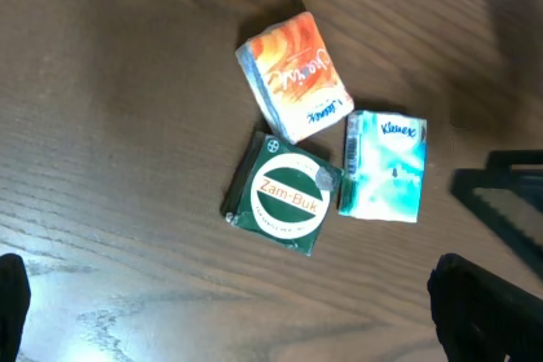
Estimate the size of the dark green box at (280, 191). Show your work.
Real size ≈ 6.6 cm
Edge pixels: (238, 173), (326, 212)
Apparent size = sqrt((326 - 238)^2 + (212 - 173)^2) = 96 px
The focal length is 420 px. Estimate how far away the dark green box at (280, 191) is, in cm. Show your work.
Distance = focal length * real size / apparent size = 420 * 6.6 / 96 = 28.9 cm
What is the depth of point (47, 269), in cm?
25.8
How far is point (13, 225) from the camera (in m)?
0.252
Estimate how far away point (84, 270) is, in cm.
26.4
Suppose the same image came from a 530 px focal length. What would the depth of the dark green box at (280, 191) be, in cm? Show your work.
Distance = focal length * real size / apparent size = 530 * 6.6 / 96 = 36.4 cm
